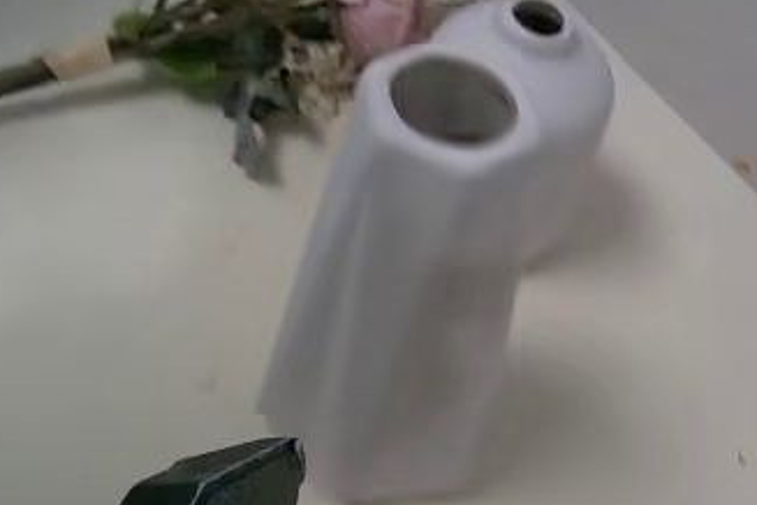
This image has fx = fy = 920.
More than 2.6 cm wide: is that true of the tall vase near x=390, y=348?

yes

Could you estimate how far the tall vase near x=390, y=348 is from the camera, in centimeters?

about 24.5 cm

